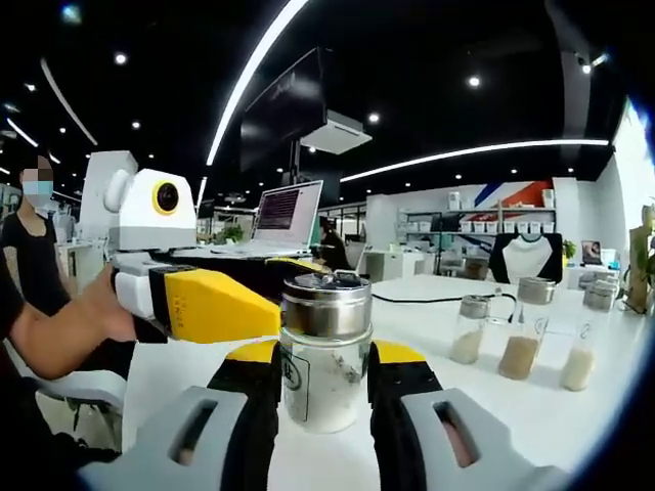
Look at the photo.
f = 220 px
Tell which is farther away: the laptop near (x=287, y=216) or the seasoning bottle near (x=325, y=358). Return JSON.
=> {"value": "laptop"}
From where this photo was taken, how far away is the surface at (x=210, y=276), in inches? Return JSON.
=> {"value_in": 2.8}
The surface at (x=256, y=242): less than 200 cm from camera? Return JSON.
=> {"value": true}
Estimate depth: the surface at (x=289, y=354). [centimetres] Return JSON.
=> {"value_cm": 9.0}
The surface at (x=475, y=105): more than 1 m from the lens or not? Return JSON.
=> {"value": true}
